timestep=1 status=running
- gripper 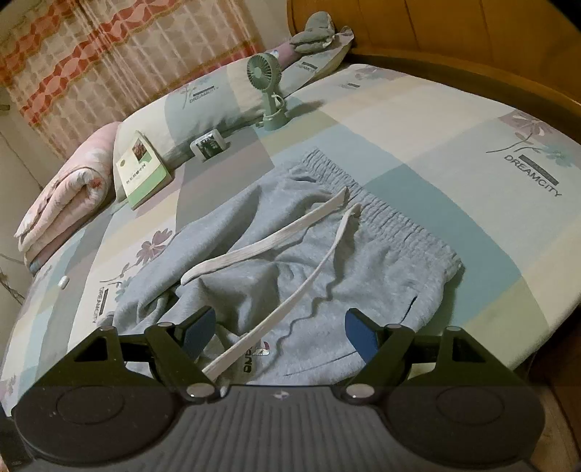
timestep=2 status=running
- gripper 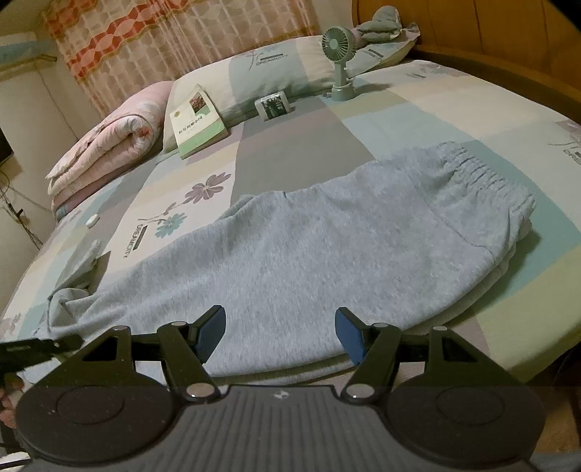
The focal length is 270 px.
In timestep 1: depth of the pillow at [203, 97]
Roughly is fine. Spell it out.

Seven hundred twenty-four millimetres

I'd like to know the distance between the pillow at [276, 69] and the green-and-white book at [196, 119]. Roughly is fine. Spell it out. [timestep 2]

Three hundred millimetres

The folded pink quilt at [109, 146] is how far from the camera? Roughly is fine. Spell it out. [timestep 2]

Nine hundred seventeen millimetres

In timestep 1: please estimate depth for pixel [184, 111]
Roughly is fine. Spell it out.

Seven hundred thirty-six millimetres

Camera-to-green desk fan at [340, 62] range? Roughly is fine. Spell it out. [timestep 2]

Five hundred fifty-five millimetres

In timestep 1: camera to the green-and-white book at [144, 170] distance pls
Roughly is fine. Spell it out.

Seven hundred fifty millimetres

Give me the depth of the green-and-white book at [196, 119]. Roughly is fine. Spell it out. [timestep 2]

Seven hundred sixty millimetres

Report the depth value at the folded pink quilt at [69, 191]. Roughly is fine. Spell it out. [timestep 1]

Eight hundred forty-eight millimetres

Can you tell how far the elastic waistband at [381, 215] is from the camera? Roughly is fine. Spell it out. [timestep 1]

Two hundred eighty-three millimetres

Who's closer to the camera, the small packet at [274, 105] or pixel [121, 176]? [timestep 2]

The small packet at [274, 105]

